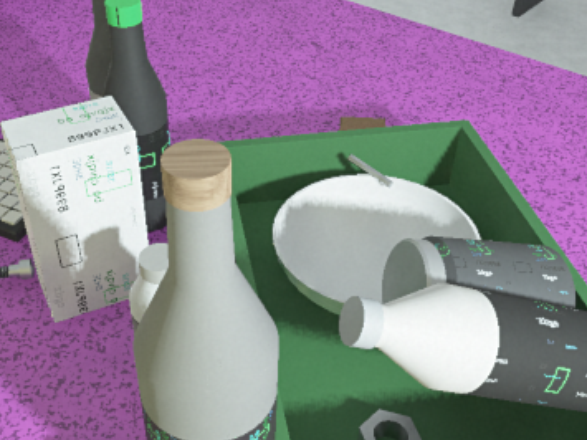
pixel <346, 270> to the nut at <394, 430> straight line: 17.6 centimetres.
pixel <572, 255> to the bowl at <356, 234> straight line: 20.2 centimetres.
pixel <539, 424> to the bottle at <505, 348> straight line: 15.7 centimetres.
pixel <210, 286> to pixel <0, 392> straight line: 32.4 centimetres.
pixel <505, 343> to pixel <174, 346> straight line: 20.9 centimetres.
